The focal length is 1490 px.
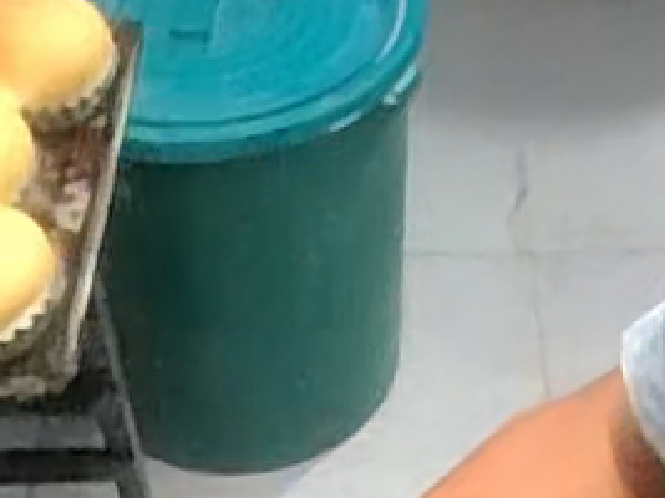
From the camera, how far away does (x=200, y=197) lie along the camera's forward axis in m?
1.36

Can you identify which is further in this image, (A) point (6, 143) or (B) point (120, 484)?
(B) point (120, 484)

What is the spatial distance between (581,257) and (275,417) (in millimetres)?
464

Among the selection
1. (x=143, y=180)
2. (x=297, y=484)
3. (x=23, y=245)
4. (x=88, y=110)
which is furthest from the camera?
(x=297, y=484)

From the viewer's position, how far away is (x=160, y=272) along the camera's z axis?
1.43 metres

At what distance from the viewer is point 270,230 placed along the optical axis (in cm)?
144.3

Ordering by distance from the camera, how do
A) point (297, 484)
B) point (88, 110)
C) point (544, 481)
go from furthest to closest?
point (297, 484) > point (88, 110) > point (544, 481)

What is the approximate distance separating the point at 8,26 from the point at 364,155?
48.8 cm

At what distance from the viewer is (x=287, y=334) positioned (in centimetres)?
157.7

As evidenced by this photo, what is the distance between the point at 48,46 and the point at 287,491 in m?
0.81

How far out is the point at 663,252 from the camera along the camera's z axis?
1868 millimetres

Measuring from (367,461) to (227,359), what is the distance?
0.976 ft

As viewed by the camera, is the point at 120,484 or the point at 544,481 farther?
the point at 120,484

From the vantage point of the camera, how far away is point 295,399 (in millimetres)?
1642

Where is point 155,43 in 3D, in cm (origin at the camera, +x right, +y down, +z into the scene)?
(-16.7, -19.6, 144.7)

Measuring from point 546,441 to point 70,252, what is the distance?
52.6 cm

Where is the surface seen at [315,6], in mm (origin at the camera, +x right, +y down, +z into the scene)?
(-16, -238, 1468)

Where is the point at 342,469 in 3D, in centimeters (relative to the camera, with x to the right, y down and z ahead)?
(1.2, 25.7, 174.3)

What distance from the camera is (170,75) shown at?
1410mm

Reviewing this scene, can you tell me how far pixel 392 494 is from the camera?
1.84m

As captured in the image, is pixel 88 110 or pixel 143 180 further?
pixel 143 180

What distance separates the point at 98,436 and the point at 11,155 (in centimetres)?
51.4

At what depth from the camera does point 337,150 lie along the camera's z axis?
1391 mm
